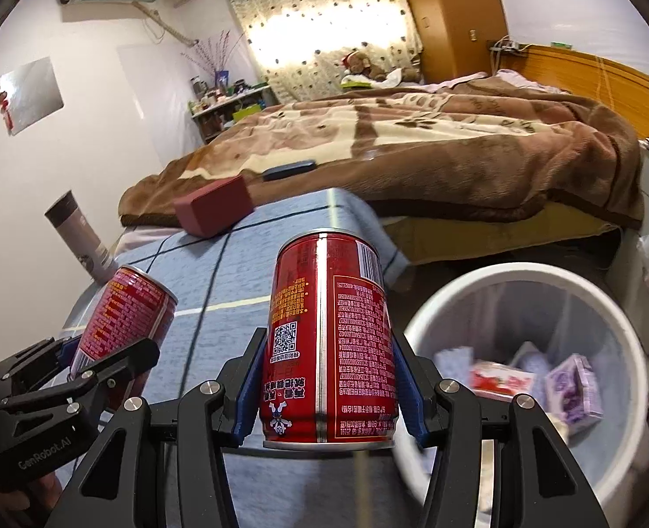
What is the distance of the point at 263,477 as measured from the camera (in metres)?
0.14

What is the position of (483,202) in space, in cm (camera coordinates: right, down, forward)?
(33.8, -13.2, 49.4)

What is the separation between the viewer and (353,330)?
0.09m

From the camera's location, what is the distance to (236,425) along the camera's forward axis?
6.3 centimetres

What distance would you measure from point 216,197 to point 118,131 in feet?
5.01

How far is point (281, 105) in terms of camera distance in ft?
5.01

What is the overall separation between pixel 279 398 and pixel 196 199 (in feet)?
1.14

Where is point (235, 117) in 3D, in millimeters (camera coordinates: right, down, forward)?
(-772, -1275, 2029)

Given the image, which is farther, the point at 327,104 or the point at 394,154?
the point at 327,104

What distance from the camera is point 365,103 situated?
1117 millimetres

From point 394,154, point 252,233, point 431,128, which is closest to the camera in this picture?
point 252,233

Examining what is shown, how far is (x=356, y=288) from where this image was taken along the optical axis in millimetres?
96

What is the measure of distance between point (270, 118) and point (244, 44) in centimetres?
140.6

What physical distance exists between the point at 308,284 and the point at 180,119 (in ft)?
7.82

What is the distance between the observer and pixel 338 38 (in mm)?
1817

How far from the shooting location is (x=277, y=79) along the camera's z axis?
6.658ft

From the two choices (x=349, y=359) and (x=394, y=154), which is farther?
(x=394, y=154)

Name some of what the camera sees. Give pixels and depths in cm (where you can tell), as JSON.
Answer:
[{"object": "purple carton", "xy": [573, 389]}, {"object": "white trash bin", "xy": [616, 328]}, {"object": "red-and-white packet", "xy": [499, 378], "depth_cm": 19.6}]
